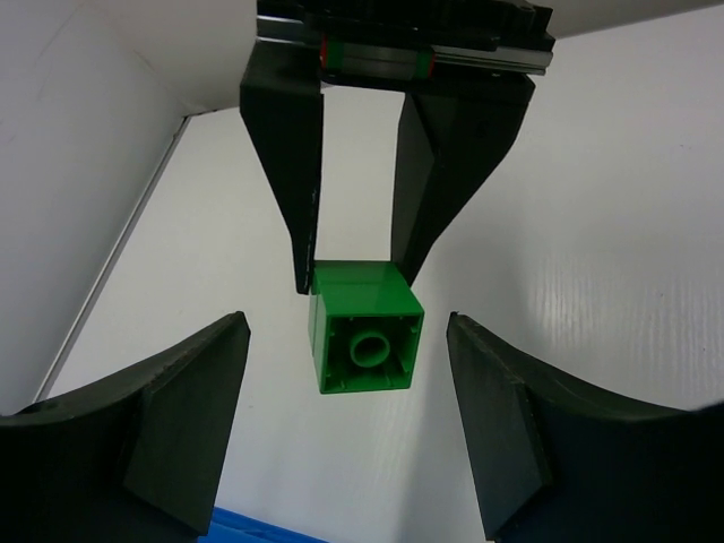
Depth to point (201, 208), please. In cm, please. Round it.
Its depth is about 50 centimeters.
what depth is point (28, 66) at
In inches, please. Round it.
Approximately 20 inches.
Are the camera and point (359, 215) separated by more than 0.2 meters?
Yes.
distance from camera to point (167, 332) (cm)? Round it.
About 42 centimeters from the camera.
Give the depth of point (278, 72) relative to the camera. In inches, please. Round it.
Close to 5 inches.
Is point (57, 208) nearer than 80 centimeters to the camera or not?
Yes.
